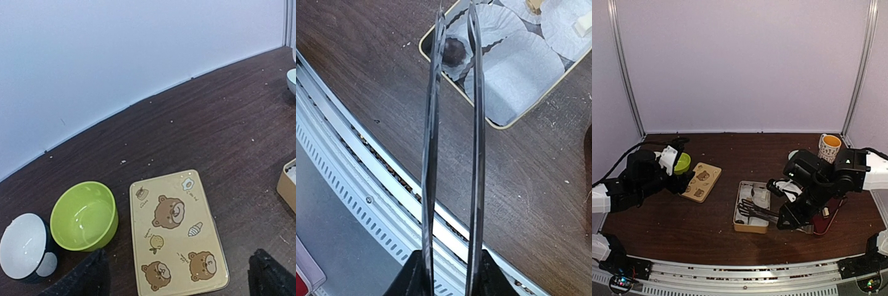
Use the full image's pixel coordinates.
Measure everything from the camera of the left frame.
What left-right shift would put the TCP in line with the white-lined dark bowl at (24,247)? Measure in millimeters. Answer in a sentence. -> The horizontal offset in the image from the tool tip to the white-lined dark bowl at (24,247) is 262 mm left.
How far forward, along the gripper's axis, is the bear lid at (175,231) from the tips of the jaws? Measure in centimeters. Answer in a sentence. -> Counting only the direction the gripper points, the bear lid at (175,231) is ahead of the jaw tips by 14.2 cm.
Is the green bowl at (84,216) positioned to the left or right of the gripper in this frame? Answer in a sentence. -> To bring the tool in line with the green bowl at (84,216), nudge it left.
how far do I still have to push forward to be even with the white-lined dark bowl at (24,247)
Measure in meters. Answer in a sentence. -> The white-lined dark bowl at (24,247) lies ahead of the gripper tips, along the gripper axis, by 0.109 m.
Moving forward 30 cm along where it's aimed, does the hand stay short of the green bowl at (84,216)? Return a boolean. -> False
